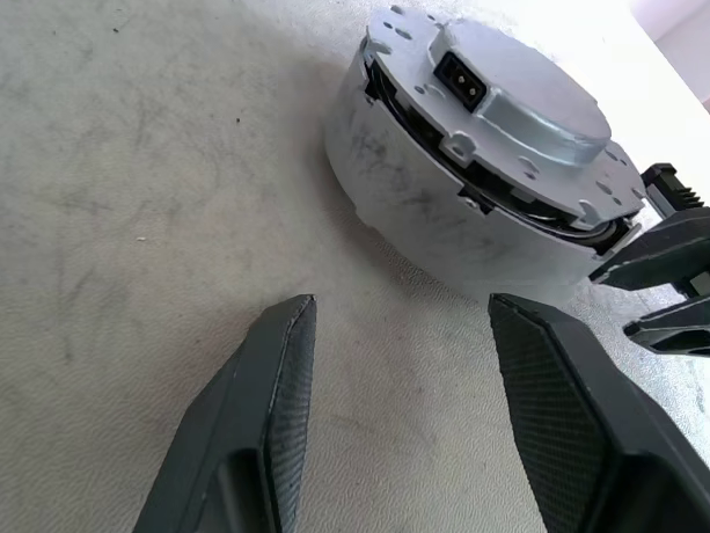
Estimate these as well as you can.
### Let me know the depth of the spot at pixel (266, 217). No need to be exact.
4in

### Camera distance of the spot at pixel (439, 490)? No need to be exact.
4in

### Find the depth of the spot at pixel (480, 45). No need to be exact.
4in

